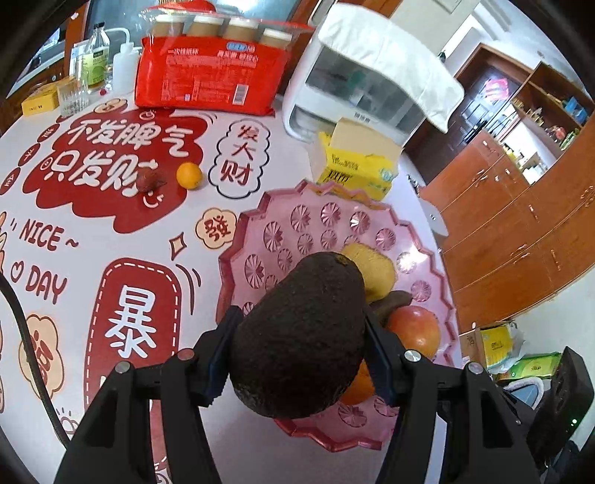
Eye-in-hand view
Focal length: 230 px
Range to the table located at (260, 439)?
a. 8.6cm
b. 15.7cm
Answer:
b
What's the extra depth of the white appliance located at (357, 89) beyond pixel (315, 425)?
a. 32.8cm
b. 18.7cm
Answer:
b
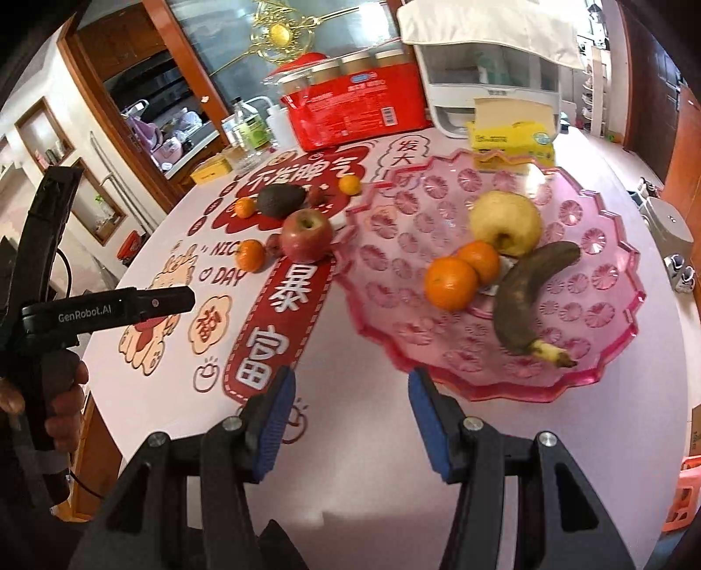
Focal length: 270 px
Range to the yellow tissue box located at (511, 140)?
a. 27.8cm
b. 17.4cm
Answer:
a
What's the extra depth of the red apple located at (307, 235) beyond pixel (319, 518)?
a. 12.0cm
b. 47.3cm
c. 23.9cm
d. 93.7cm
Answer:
a
